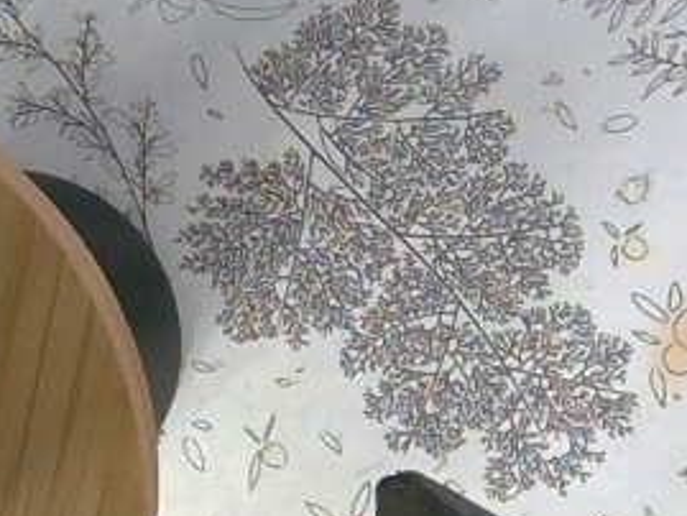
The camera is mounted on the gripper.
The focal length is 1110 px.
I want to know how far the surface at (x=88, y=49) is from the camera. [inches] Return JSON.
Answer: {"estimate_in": 11.1}
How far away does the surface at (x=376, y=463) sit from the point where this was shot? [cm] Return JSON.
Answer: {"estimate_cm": 29.0}
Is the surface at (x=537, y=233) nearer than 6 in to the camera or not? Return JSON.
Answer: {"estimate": false}
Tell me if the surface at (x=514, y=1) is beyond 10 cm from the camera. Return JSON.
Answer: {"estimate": true}
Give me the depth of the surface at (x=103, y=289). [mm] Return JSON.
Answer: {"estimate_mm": 147}
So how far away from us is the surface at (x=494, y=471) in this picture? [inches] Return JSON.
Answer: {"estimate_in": 11.4}
